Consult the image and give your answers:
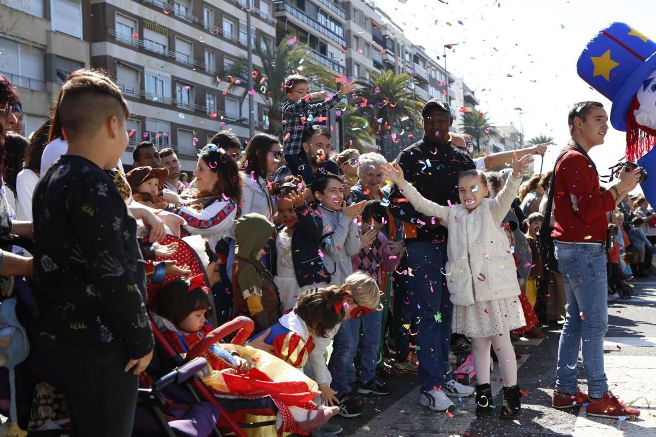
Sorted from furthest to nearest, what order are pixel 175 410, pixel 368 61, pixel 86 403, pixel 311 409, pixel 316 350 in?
pixel 368 61 → pixel 316 350 → pixel 311 409 → pixel 175 410 → pixel 86 403

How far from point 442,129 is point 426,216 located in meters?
0.73

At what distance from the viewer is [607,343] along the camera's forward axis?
7.84 m

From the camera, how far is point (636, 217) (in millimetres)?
17875

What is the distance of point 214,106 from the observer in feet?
133

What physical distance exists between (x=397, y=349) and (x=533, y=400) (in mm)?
1665

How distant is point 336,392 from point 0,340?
292cm

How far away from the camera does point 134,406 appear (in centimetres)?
259

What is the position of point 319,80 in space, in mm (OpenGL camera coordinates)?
(-455, 7412, -36406)

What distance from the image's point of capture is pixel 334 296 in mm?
4617

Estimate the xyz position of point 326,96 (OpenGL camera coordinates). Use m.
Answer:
(-0.01, 1.32, -7.36)

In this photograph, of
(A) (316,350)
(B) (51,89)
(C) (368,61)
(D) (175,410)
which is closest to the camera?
(D) (175,410)

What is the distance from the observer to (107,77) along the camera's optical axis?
9.95 feet

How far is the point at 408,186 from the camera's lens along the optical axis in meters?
5.16

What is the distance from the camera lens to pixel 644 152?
16.9 feet

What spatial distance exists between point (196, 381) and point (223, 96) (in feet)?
126

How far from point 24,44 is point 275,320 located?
2642 centimetres

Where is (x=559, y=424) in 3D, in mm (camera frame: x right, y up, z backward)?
(1618, -1438, -4738)

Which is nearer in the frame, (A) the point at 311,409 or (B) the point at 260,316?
(A) the point at 311,409

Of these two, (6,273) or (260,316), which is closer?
(6,273)

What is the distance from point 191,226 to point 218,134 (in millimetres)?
1815

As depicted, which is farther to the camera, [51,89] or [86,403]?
[51,89]

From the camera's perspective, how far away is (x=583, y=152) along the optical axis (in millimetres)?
5145
